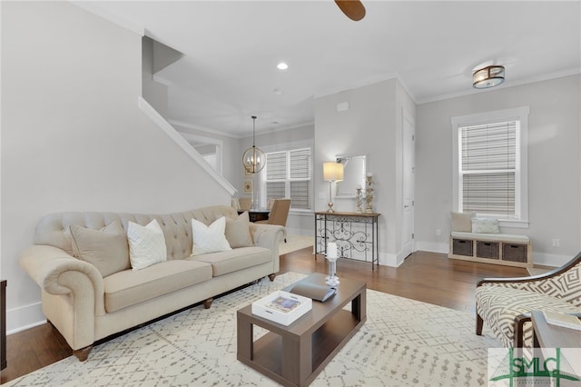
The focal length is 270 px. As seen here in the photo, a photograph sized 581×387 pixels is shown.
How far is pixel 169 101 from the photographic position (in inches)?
209

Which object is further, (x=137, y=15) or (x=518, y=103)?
(x=518, y=103)

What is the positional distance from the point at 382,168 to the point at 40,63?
13.7 ft

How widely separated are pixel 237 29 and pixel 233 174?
214 inches

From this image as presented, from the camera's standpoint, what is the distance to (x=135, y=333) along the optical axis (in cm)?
215

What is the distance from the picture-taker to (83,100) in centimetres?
261

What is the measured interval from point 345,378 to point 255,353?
0.58m

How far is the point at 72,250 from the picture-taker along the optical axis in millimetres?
2244

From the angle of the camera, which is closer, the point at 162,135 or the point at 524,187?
the point at 162,135

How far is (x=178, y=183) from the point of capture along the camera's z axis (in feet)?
11.1

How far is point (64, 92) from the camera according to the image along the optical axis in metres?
2.50

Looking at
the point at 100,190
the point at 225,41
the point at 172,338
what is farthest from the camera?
the point at 225,41

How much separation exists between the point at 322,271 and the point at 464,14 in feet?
11.0

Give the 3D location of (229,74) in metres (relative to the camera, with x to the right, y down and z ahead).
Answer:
(-0.94, -1.82, 4.12)

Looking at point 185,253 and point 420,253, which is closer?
point 185,253

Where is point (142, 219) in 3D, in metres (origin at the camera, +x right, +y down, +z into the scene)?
(-1.54, 0.27, 2.79)

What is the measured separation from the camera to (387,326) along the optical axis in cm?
224

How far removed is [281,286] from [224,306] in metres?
0.77

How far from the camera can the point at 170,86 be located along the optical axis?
4594 millimetres

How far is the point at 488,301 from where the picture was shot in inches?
70.4

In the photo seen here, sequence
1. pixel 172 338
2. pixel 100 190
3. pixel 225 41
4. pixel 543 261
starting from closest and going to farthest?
pixel 172 338 < pixel 100 190 < pixel 225 41 < pixel 543 261

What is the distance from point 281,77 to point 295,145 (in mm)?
2981

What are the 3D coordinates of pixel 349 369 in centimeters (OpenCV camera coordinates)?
(37, 112, 171)
